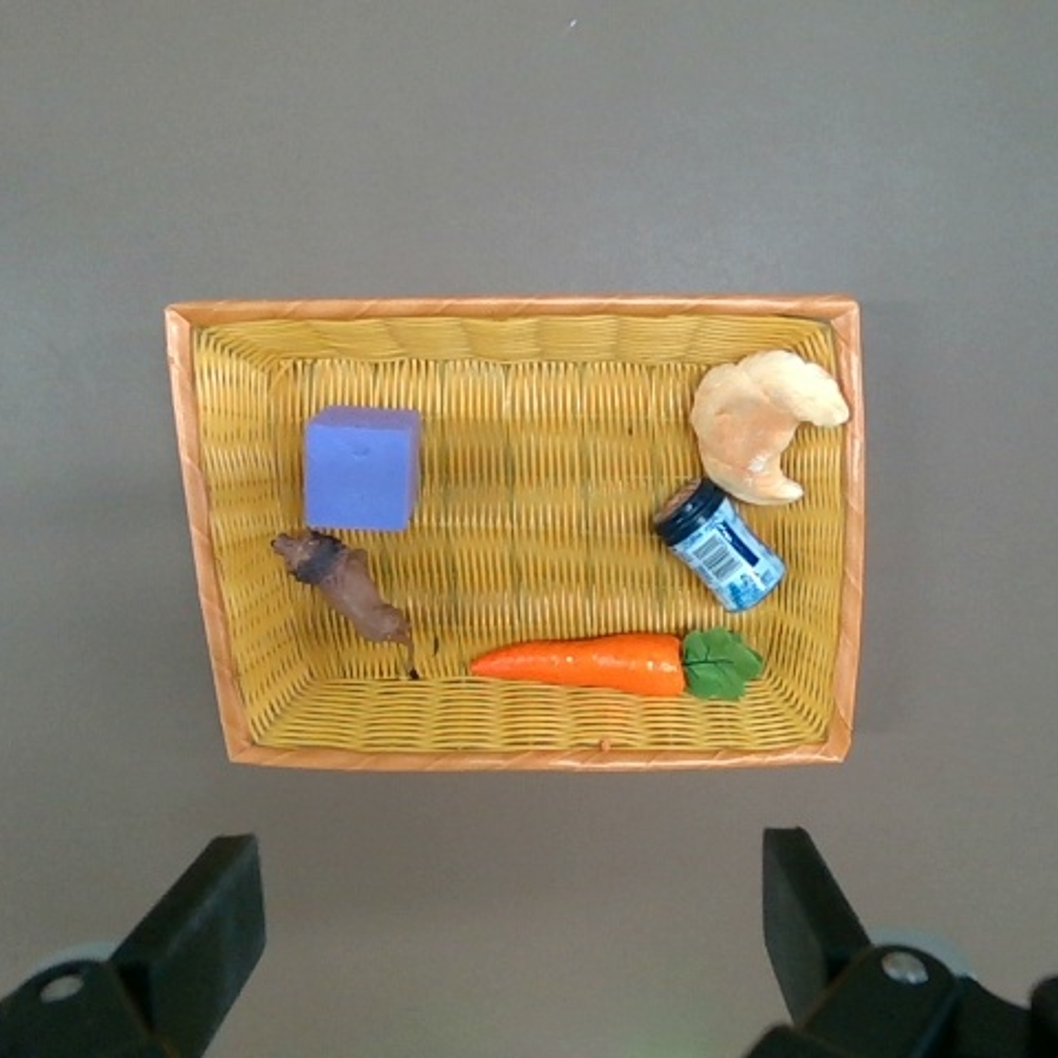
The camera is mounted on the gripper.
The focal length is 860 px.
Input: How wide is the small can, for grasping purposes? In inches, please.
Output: approx. 1.6 inches
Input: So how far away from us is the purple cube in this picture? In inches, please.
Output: approx. 19.5 inches
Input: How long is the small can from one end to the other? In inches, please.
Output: approx. 3.2 inches
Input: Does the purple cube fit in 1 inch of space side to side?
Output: no
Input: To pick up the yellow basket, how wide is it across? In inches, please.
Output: approx. 15.5 inches
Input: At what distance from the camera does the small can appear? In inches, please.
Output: approx. 20.4 inches
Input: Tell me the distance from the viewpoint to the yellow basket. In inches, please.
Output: approx. 21.3 inches
